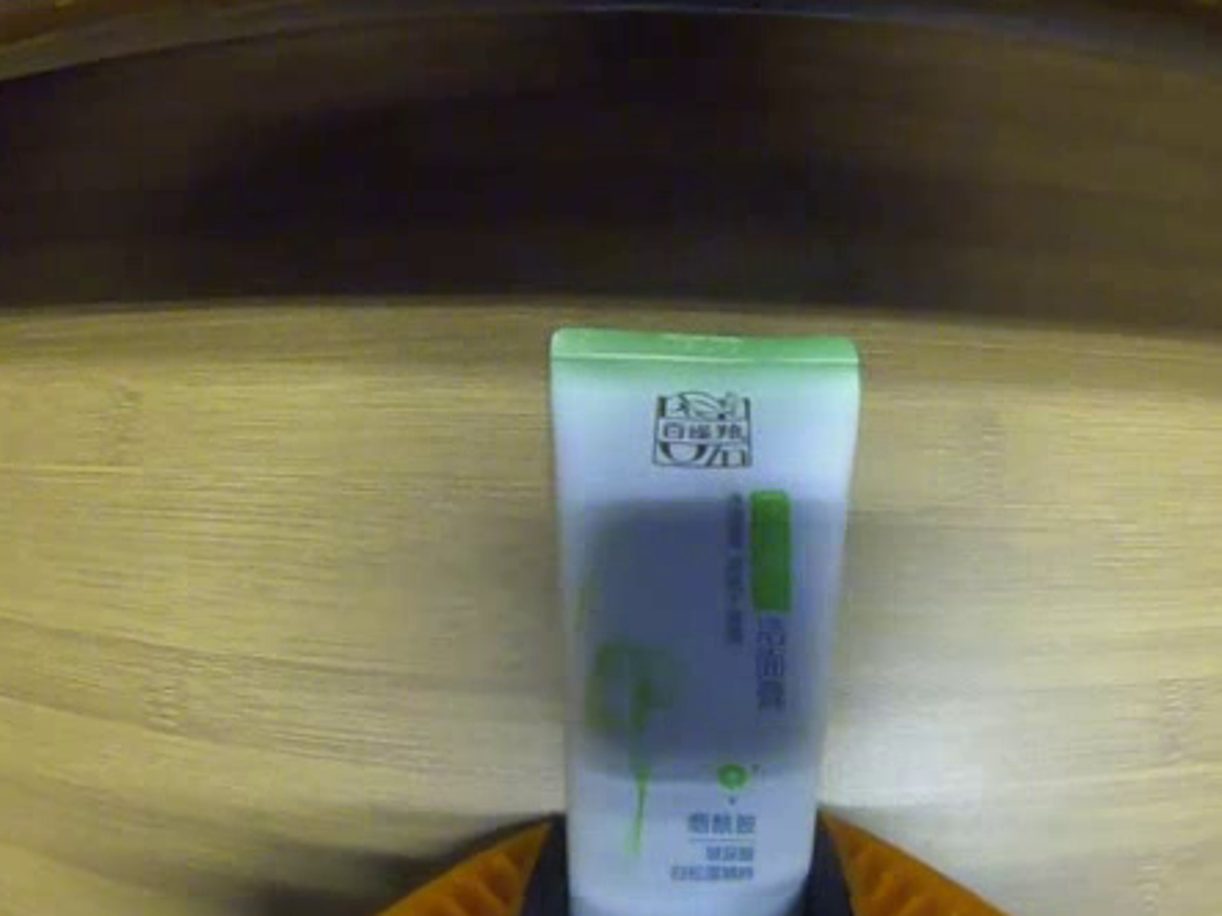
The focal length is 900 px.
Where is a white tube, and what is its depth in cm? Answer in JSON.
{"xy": [704, 630], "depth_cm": 11.1}
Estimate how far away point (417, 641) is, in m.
0.149
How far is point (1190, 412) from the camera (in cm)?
16.0
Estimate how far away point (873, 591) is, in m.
0.152
